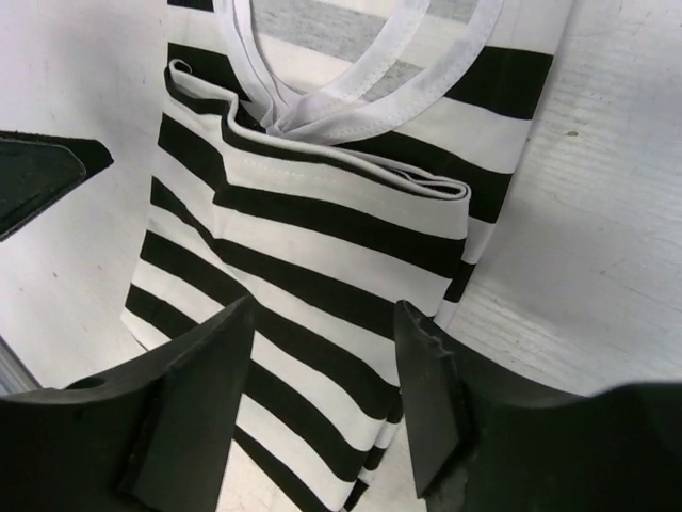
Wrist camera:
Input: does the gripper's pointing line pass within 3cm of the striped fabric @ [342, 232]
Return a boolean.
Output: true
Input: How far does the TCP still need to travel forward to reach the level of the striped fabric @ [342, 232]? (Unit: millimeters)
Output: around 53mm
